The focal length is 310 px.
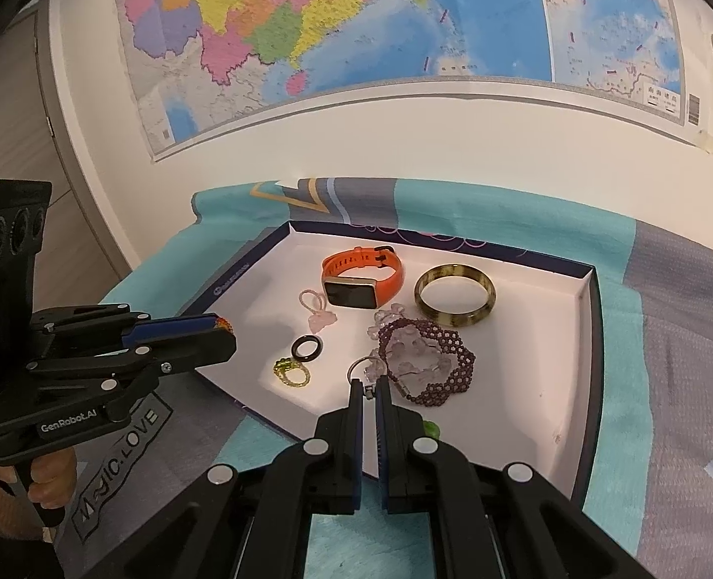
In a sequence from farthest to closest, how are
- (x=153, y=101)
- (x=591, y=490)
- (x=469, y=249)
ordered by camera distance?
(x=153, y=101), (x=469, y=249), (x=591, y=490)

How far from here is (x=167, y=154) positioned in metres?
0.537

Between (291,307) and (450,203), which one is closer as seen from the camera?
(291,307)

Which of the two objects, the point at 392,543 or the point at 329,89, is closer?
the point at 392,543

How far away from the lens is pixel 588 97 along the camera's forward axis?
16.6cm

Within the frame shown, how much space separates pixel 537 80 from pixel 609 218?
0.141m

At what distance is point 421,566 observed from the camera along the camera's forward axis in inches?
3.77

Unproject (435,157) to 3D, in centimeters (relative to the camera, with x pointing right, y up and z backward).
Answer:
(8.1, 13.9, -29.0)

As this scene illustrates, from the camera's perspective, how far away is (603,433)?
0.117 m

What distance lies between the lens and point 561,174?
0.740 ft

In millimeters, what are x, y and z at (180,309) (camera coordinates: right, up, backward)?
(-195, -19, -299)

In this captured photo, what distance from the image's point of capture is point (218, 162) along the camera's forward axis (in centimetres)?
46.8

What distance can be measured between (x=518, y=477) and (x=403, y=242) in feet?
0.736

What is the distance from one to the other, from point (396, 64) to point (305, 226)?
0.197 m

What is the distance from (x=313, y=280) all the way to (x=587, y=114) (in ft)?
0.975

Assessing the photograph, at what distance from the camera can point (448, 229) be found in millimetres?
305

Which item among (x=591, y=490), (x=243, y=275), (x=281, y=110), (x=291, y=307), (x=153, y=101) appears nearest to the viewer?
(x=591, y=490)

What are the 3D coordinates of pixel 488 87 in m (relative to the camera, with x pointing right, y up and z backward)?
(0.116, 0.186, -0.214)

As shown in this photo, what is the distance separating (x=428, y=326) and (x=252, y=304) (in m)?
0.163

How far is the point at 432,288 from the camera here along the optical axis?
23.7 cm

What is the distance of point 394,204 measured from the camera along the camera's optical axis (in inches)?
12.80

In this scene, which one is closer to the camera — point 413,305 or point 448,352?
point 448,352

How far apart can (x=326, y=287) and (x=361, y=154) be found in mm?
187
